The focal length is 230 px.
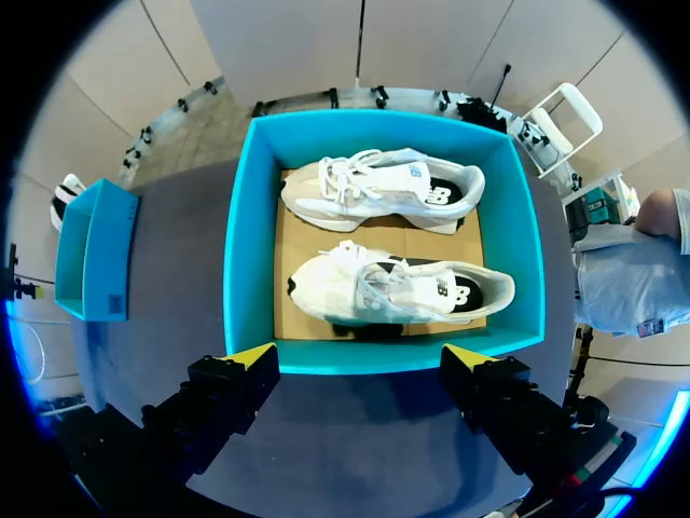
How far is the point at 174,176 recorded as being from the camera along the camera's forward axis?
1.169 ft

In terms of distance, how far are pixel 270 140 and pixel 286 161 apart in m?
0.060

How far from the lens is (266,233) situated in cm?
30.5

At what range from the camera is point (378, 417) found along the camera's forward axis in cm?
31.8

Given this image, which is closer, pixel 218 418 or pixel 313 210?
pixel 218 418

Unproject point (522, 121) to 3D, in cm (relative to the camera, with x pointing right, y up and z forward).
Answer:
(142.7, 126.8, 131.4)

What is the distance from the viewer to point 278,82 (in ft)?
3.302

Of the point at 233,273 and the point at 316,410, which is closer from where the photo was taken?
the point at 233,273

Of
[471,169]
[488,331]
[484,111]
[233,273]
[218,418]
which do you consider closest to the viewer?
[218,418]

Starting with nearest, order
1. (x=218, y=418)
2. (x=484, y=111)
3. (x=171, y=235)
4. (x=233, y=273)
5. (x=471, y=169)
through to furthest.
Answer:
(x=218, y=418) → (x=233, y=273) → (x=471, y=169) → (x=171, y=235) → (x=484, y=111)

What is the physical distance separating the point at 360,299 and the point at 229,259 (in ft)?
0.495

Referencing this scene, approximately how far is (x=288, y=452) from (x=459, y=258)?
1.537 ft

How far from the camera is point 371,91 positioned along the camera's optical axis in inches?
51.92

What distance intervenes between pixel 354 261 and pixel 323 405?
24.1 cm

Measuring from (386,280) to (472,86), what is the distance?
70.91 inches

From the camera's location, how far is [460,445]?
0.312 metres

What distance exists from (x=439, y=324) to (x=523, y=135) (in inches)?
80.85

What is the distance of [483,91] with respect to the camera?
115.9 cm

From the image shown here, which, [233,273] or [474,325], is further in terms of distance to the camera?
[474,325]

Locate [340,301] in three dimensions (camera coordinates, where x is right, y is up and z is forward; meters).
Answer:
(-0.024, -0.043, 0.267)

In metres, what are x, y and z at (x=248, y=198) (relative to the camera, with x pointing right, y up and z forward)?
(-0.132, 0.080, 0.238)

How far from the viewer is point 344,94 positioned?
1.298 m

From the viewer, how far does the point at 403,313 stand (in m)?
0.244
